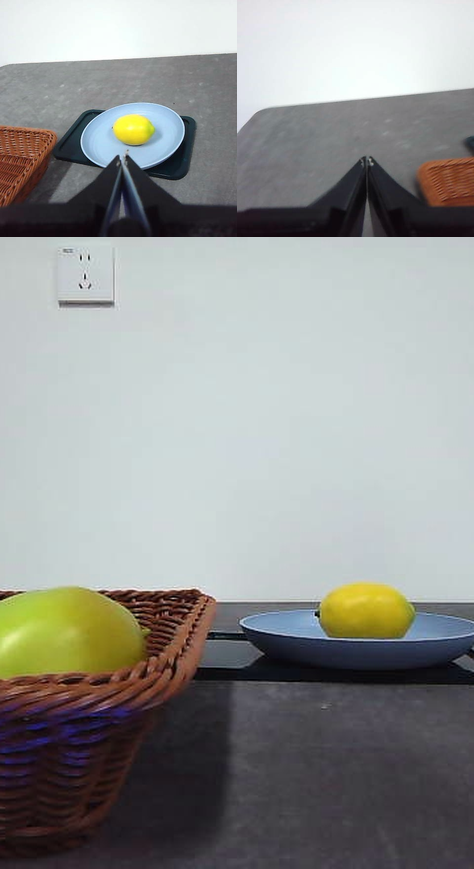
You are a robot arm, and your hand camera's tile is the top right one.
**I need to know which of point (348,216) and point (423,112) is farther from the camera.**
point (423,112)

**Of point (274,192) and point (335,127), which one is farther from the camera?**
point (335,127)

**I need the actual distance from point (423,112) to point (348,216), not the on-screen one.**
roughly 62.9 cm

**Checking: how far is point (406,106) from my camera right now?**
roughly 71.9 cm

